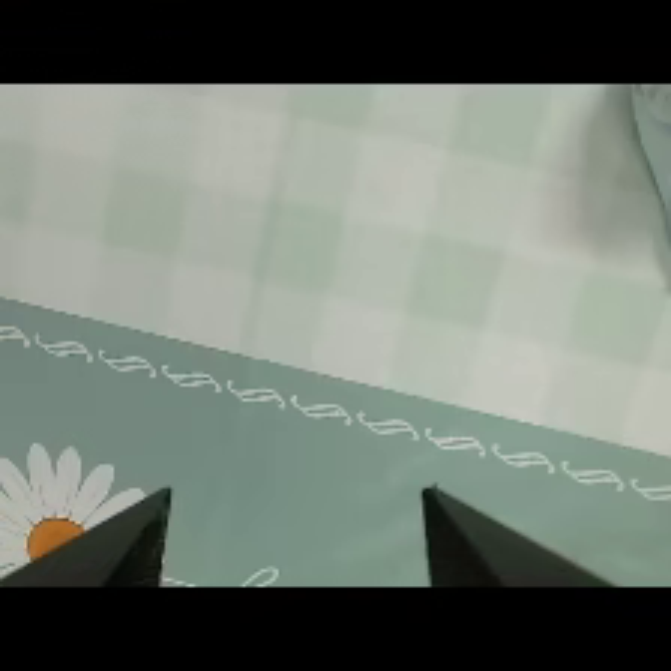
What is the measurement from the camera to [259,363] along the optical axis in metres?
0.358

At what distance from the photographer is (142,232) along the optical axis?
35.0 centimetres

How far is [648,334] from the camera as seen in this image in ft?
1.100

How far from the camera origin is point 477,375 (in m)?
0.348

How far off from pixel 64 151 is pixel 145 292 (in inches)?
3.15

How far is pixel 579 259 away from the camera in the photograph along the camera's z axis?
331mm

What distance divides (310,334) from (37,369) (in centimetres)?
14.9

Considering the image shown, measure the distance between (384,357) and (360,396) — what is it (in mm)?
24

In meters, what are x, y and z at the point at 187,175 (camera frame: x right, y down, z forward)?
(-0.052, -0.098, 0.341)

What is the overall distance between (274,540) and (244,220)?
17.3 centimetres

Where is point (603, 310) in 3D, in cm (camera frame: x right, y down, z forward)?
(15.2, -3.1, 33.5)

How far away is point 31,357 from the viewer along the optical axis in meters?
0.371

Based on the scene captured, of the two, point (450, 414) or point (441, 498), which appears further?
point (450, 414)

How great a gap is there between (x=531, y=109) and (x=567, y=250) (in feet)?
0.222

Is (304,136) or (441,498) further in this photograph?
(304,136)

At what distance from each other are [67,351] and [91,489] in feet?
0.257

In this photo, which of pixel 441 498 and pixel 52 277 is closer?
pixel 441 498

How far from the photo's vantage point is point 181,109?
335 millimetres

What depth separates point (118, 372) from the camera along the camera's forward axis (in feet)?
1.206

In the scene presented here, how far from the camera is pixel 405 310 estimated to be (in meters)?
0.345

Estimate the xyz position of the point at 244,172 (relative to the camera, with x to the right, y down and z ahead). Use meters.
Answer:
(-0.023, -0.099, 0.338)
